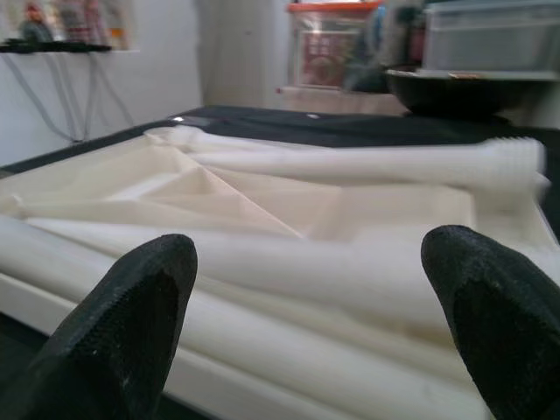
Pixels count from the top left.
[request] What's the camera depth reading for the point at (144, 393) (centimetres)?
[reply] around 6.9 cm
[request] So is the point at (537, 396) further from the camera than 3 cm, would you say? (Y/N)
[reply] Y
[request] Camera distance of the point at (458, 229) (centimetres)?
[reply] around 9.2 cm
[request] For this image, is the point at (426, 263) less than 4.8 cm away from the camera? (Y/N)
[reply] N
[request] The point at (266, 327) and the point at (476, 331): which one is nearer to the camera?
[reply] the point at (476, 331)
[request] What depth does the camera see the point at (128, 281) at (centimetres)?
[reply] around 7.0 cm
[request] what's the real distance the point at (537, 396) to the point at (128, 281)
Answer in centimetres.
[reply] around 7.7 cm
